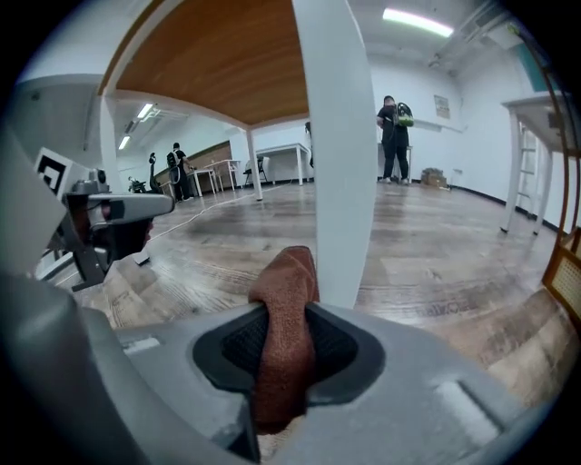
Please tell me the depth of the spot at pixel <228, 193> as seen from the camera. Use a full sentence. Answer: From the viewpoint of this photo, the spot at pixel <228, 193> is 2.47 metres away.
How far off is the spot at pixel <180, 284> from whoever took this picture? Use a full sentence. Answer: From the viewpoint of this photo, the spot at pixel <180, 284> is 0.28 metres away.
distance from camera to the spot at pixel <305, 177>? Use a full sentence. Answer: Seen from the camera, the spot at pixel <305, 177> lies at a depth of 3.18 metres.
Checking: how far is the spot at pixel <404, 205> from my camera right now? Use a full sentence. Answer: The z-distance from the camera to the spot at pixel <404, 205> is 0.76 metres.
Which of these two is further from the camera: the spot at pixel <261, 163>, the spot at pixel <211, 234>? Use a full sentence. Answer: Seen from the camera, of the spot at pixel <261, 163> and the spot at pixel <211, 234> the further one is the spot at pixel <261, 163>.
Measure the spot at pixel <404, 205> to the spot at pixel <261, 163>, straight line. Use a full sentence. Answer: The actual distance between the spot at pixel <404, 205> and the spot at pixel <261, 163> is close to 3.09 metres.
